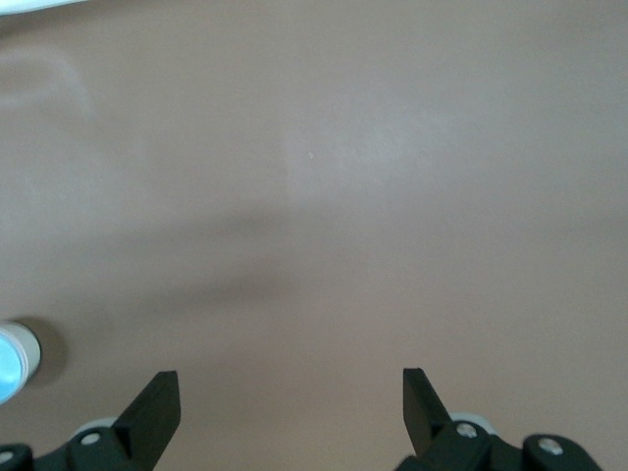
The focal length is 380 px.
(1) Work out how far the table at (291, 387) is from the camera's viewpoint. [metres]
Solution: 0.629 metres
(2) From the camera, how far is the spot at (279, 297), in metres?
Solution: 0.608 metres
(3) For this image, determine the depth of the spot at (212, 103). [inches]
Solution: 22.2 inches
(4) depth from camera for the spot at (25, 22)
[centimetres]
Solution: 54.4 centimetres
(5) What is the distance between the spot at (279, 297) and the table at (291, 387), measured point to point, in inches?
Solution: 6.1 inches
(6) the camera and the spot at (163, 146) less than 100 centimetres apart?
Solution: Yes
